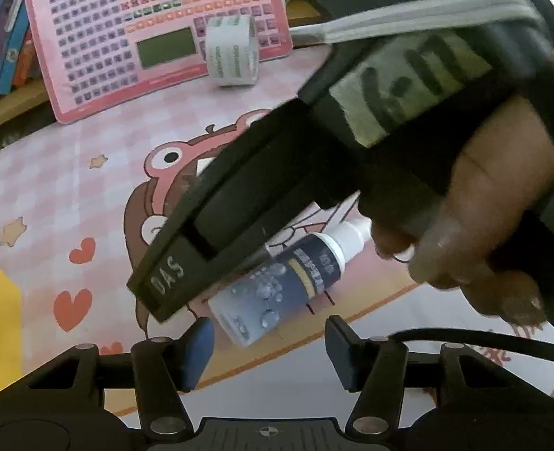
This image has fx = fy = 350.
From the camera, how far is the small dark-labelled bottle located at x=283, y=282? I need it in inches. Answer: 6.7 inches
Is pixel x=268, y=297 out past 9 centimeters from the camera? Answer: Yes
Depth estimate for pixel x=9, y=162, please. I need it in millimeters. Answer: 325 millimeters
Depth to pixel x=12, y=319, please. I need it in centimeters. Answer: 18.4 centimeters
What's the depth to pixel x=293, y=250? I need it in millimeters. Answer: 182 millimeters
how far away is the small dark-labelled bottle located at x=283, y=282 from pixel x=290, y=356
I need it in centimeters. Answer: 4.5 centimeters
